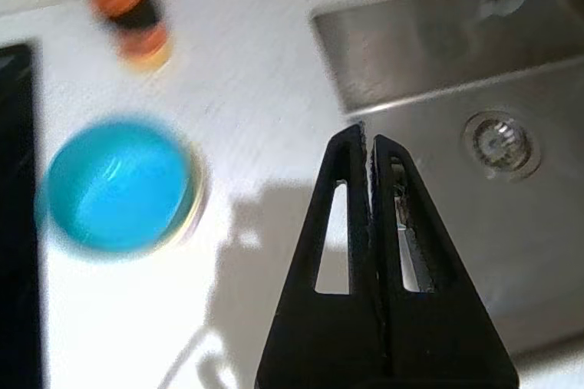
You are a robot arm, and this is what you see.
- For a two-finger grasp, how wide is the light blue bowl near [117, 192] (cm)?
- 11.8 cm
